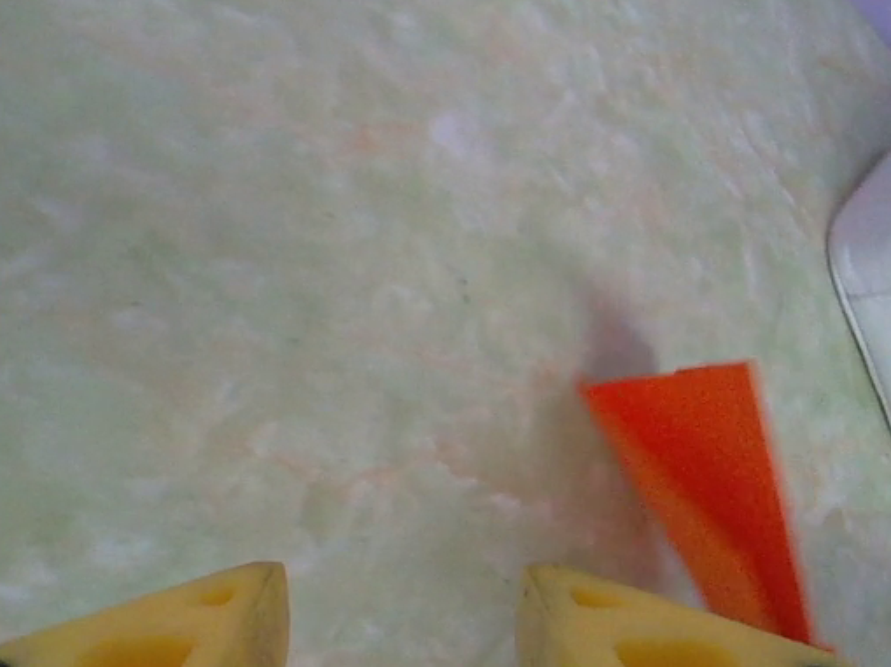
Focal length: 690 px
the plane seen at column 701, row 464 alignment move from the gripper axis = 11.1 centimeters right and 9.3 centimeters down
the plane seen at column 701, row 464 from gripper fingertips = 19.7 centimeters
